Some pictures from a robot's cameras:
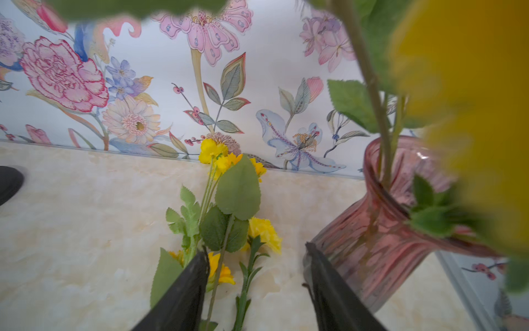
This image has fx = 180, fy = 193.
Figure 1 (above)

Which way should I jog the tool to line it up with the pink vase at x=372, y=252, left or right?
Right
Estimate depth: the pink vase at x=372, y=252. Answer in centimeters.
18.3 centimeters
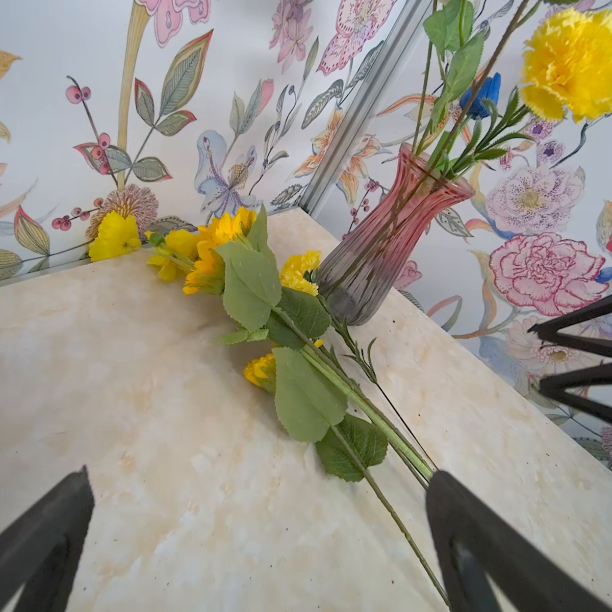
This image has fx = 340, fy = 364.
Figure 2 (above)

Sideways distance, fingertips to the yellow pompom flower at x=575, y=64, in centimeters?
Right by 20.0 centimeters
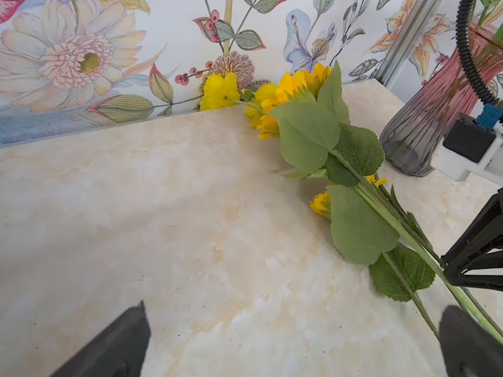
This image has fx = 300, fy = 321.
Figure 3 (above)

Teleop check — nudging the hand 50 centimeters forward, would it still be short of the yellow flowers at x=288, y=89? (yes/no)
No
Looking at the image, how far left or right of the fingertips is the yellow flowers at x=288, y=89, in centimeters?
Left by 0.7 centimeters
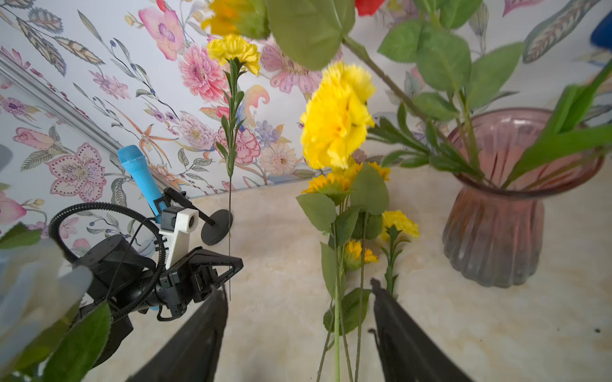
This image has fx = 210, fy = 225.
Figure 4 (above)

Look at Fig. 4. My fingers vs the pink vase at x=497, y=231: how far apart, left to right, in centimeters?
Right by 21.8 centimeters
